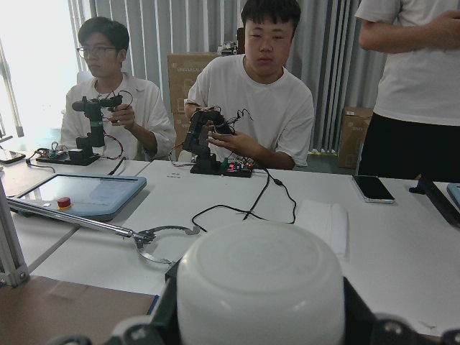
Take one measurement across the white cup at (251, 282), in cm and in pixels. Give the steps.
Real size ≈ 5.8 cm
Endpoints: (177, 282), (342, 282)
Size in pixels = 342 − 177 = 165 px
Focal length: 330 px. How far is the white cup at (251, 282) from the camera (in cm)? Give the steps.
Depth = focal length × real size / size in pixels = 330 × 5.8 / 165 = 11.6 cm
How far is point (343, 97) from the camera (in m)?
3.138
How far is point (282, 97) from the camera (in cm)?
134.0
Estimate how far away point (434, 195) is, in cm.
88.6
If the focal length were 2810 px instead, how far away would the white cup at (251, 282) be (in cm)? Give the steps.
Depth = focal length × real size / size in pixels = 2810 × 5.8 / 165 = 98.8 cm
